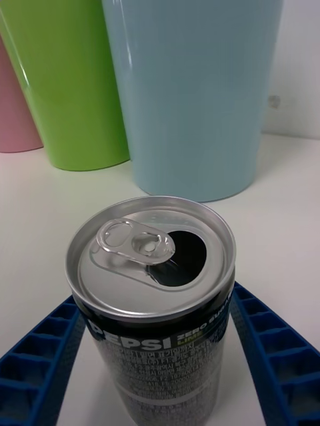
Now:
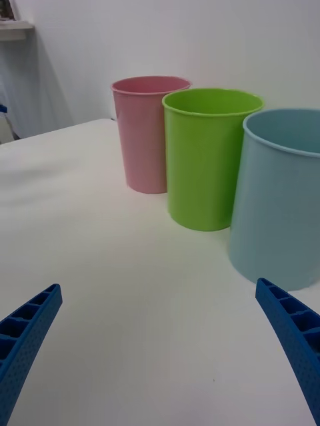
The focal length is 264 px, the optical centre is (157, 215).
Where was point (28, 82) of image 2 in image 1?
out of view
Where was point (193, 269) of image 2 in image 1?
[83, 213]
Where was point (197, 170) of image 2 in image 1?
[52, 68]
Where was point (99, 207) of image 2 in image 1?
out of view
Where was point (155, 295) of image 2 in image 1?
[20, 262]
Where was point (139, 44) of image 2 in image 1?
out of view
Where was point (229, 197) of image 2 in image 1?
[113, 109]
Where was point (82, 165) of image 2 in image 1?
out of view
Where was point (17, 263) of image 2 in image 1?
out of view
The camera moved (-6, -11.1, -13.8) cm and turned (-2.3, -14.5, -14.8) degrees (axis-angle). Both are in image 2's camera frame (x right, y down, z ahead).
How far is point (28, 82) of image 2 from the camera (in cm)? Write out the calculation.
Same point in image 1: out of view, so can't triangulate
Depth ≈ 165.1 cm
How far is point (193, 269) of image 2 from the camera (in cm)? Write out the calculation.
Same point in image 1: (83, 213)
Lens distortion: small
With the camera's turn undone = (83, 213) rotated by (2.3, 14.5, 14.8) degrees = (155, 193)
Disparity in y = 193 - 269 = -76 px
Pixels from centre = 193 - 215 = -22 px
Depth = (focal length · move down - pixels from centre · move ahead) / disparity = (264 · (-11.1) - (-22) · (-13.8)) / (-76) = (-2930.4 - 303.6) / (-76) = -3234 / (-76) = 42.6 cm
